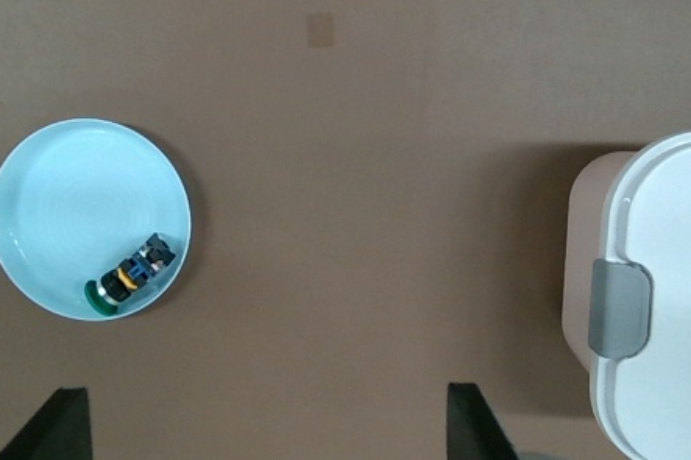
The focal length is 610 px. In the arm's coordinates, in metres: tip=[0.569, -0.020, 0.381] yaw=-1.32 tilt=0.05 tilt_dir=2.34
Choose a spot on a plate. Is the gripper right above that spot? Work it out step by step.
Plate: at (92, 217)
Spot straight below the gripper: (316, 188)
Error right in the picture ≈ -0.208 m
Error up in the picture ≈ -0.024 m
Picture right, in the arm's axes = (cos(yaw), sin(yaw)) = (cos(-1.32), sin(-1.32)) = (0.248, -0.969)
Picture up, in the arm's axes = (-sin(yaw), cos(yaw)) = (0.969, 0.248)
Move = error right · picture right + error up · picture up = -0.208 · (0.248, -0.969) + (-0.024) · (0.969, 0.248) = (-0.075, 0.196) m
New position = tip + move = (0.569, -0.020) + (-0.075, 0.196) = (0.494, 0.176) m
Distance to move = √((-0.075)² + 0.196²) = 0.210 m
Lined up (within 0.02 m)? 0.210 ≥ 0.02, so no
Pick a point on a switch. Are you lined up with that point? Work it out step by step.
Switch: at (130, 278)
Spot straight below the gripper: (316, 188)
Error right in the picture ≈ -0.164 m
Error up in the picture ≈ -0.071 m
Picture right, in the arm's axes = (cos(yaw), sin(yaw)) = (cos(-1.32), sin(-1.32)) = (0.248, -0.969)
Picture up, in the arm's axes = (-sin(yaw), cos(yaw)) = (0.969, 0.248)
Move = error right · picture right + error up · picture up = -0.164 · (0.248, -0.969) + (-0.071) · (0.969, 0.248) = (-0.109, 0.141) m
New position = tip + move = (0.569, -0.020) + (-0.109, 0.141) = (0.460, 0.121) m
Distance to move = √((-0.109)² + 0.141²) = 0.178 m
Lined up (within 0.02 m)? 0.178 ≥ 0.02, so no
